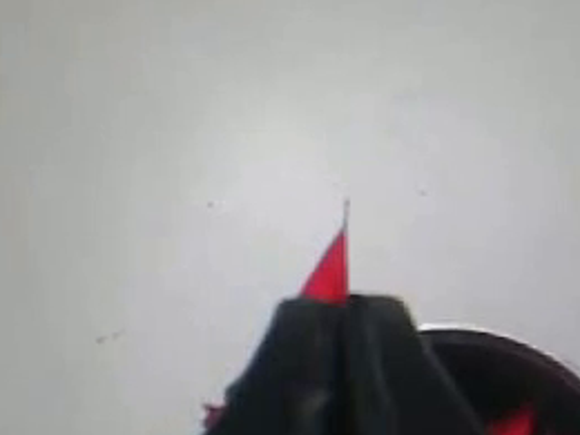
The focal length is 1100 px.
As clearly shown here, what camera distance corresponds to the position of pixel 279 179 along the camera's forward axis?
0.955ft

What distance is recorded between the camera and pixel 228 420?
3.61 inches

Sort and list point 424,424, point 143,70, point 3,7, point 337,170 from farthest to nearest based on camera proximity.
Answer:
point 3,7 → point 143,70 → point 337,170 → point 424,424

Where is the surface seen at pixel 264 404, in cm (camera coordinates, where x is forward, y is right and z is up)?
(9.4, -0.2, -1.5)

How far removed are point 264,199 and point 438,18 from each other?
69 mm

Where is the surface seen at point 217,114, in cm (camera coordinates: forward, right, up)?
(31.0, -2.1, 2.9)

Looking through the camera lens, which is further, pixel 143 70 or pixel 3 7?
pixel 3 7

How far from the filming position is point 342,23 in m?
0.309

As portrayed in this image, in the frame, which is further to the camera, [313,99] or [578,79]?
[313,99]

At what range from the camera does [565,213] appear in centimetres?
25.6

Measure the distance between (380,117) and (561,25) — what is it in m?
0.053

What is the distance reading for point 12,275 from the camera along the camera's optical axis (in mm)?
310

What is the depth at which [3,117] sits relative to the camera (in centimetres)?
34.2

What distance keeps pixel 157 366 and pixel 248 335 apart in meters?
0.024

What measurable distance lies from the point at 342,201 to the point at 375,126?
0.023 m

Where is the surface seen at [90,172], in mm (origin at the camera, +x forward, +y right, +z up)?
(317, -57, 13)

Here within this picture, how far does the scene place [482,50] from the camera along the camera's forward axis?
0.286 metres

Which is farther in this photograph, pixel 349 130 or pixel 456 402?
pixel 349 130

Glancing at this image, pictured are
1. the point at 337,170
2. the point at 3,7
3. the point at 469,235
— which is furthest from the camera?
the point at 3,7

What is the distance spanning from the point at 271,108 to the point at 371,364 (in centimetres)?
20.8

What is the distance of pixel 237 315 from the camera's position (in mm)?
276

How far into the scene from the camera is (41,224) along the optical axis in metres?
0.315

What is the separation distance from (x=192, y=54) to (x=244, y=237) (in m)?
0.068
